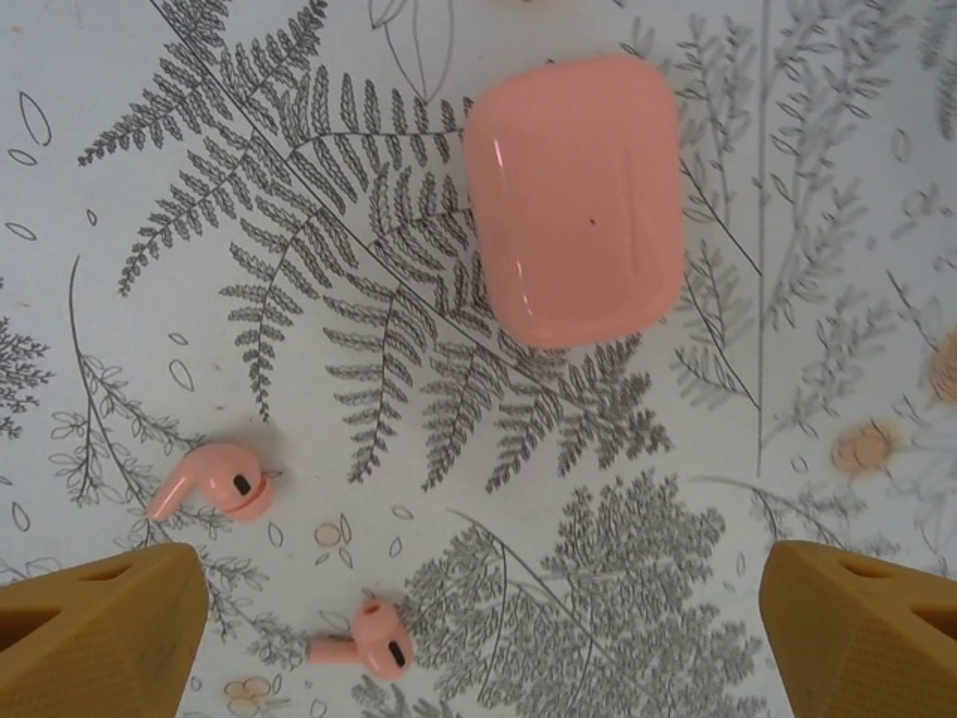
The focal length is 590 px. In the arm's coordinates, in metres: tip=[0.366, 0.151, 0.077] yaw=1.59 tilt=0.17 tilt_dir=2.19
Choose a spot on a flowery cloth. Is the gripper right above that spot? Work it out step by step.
Flowery cloth: pixel (136, 225)
Going straight down, the gripper lands at: (448, 401)
Offset right in the picture ≈ -0.067 m
Offset up in the picture ≈ 0.047 m
Picture right, in the arm's axes = (cos(yaw), sin(yaw)) = (cos(1.59), sin(1.59)) = (-0.019, 1.000)
Picture up, in the arm's axes = (-sin(yaw), cos(yaw)) = (-1.000, -0.019)
Move = offset right × picture right + offset up × picture up = -0.067 × (-0.019, 1.000) + 0.047 × (-1.000, -0.019) = (-0.046, -0.068) m
Target = tip + move = (0.366, 0.151) + (-0.046, -0.068) = (0.320, 0.083) m
Distance to move = √((-0.046)² + (-0.068)²) = 0.082 m
Lined up (within 0.02 m)? 0.082 ≥ 0.02, so no
